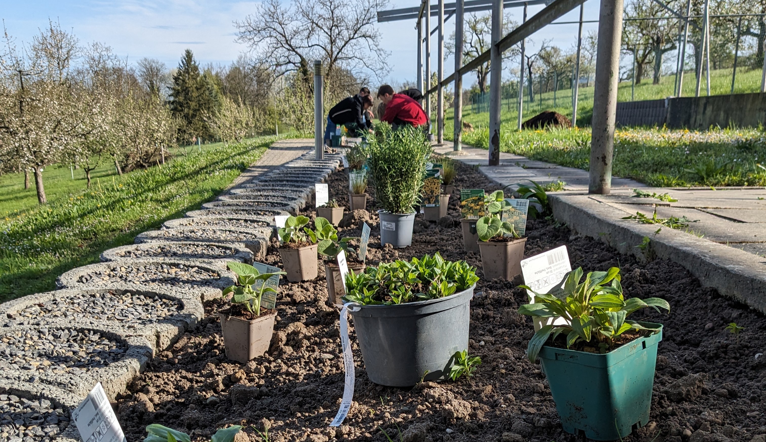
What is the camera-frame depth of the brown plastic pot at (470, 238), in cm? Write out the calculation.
Edges: (468, 219), (472, 252)
Actual size across the line of sight ≈ 21.5 cm
Size in the image = sqrt((472 - 468)^2 + (252 - 219)^2) = 33 px
Focal length ≈ 520 px
Depth = focal length * actual size / size in the image = 520 * 21.5 / 33 = 338.8 cm
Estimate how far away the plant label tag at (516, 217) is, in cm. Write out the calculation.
Edges: (520, 198), (520, 236)
Actual size across the line of sight ≈ 21.0 cm
Size in the image = 236 - 198 = 38 px
Depth = focal length * actual size / size in the image = 520 * 21.0 / 38 = 287.4 cm
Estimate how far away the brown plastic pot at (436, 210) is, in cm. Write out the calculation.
Edges: (424, 213), (449, 195)
Actual size across the line of sight ≈ 27.8 cm
Size in the image = sqrt((449 - 424)^2 + (213 - 195)^2) = 31 px
Depth = focal length * actual size / size in the image = 520 * 27.8 / 31 = 466.3 cm
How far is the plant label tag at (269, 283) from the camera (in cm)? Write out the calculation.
Edges: (268, 264), (261, 307)
Actual size across the line of sight ≈ 19.9 cm
Size in the image = sqrt((268 - 261)^2 + (307 - 264)^2) = 44 px
Depth = focal length * actual size / size in the image = 520 * 19.9 / 44 = 235.2 cm
